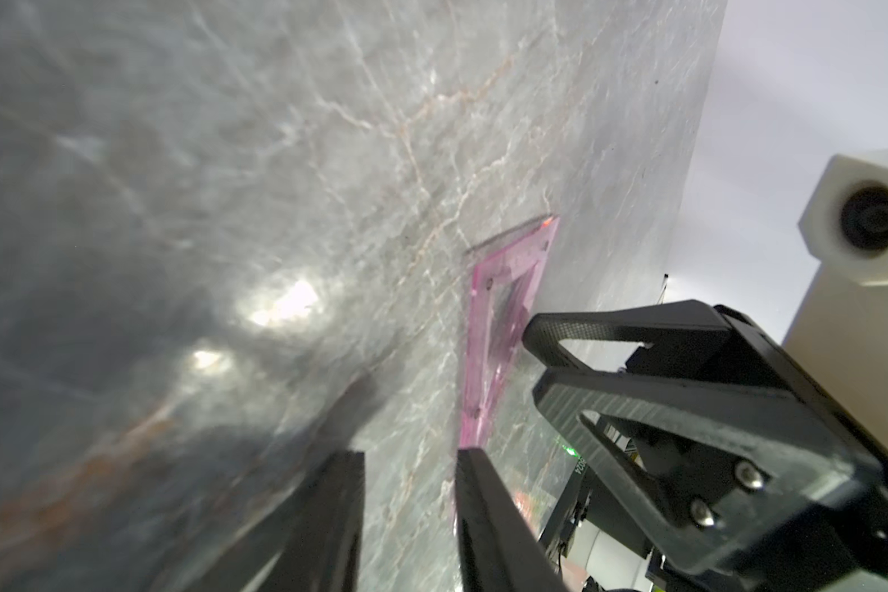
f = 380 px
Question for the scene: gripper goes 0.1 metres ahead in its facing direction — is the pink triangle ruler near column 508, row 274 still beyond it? No
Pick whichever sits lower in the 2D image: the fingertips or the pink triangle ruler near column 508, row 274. The fingertips
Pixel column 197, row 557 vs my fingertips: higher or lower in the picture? Lower
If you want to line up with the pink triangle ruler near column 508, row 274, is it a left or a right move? Right
